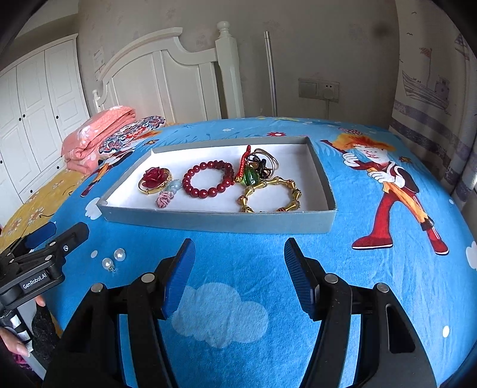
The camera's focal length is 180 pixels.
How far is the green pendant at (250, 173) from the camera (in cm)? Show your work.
Physical size: about 2.6 cm
Opposite edges: (248, 165), (253, 185)
Size in pixels = sqrt((253 - 248)^2 + (185 - 165)^2) = 21 px
Depth = focal length * physical size / size in pixels = 180 * 2.6 / 21 = 22.3 cm
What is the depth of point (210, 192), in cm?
22.5
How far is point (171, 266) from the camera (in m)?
0.085
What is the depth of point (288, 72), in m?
0.634
